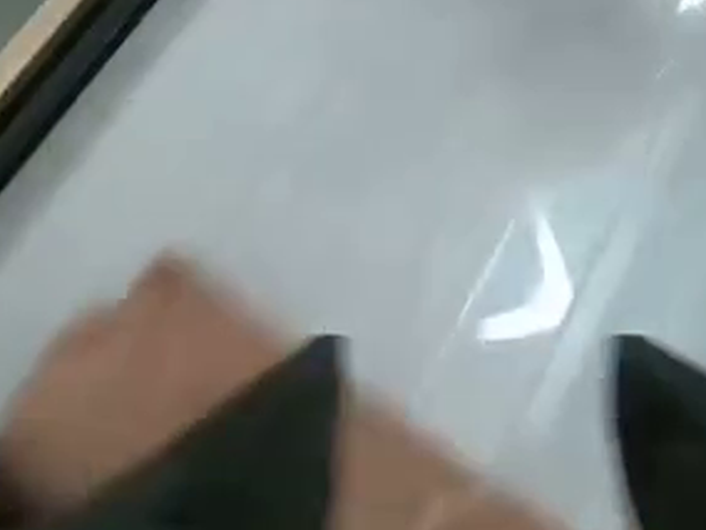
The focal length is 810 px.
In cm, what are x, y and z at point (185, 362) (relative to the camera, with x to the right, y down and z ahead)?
(-7.0, 4.1, 35.0)

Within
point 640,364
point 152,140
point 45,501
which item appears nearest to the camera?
point 640,364

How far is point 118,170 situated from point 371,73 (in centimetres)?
12.9

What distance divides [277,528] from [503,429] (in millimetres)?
295

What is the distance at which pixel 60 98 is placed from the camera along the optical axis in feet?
1.247

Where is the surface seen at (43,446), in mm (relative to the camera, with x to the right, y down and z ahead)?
(-124, 73, 337)

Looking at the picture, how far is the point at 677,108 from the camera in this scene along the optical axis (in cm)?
40.0

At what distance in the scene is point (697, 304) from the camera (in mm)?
373

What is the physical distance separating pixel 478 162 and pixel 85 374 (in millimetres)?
200

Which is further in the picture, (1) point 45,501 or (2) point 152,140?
(2) point 152,140

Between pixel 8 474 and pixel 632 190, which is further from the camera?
pixel 632 190

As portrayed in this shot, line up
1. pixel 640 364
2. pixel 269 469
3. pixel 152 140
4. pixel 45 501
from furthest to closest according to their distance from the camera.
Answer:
pixel 152 140 > pixel 45 501 > pixel 640 364 > pixel 269 469

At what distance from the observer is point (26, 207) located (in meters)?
0.369

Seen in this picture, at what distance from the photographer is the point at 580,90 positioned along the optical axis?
1.312 ft

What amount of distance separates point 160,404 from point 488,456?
14.1 centimetres

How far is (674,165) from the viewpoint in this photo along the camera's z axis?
1.284 feet

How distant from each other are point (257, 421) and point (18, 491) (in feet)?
0.956

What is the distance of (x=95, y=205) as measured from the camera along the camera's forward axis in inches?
14.61

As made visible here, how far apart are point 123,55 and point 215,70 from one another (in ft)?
0.145

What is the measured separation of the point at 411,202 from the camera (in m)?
0.379

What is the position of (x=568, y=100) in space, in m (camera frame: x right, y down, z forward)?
(0.109, -0.083, 0.398)

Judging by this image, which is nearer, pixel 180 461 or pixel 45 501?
pixel 180 461

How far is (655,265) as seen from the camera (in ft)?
1.236
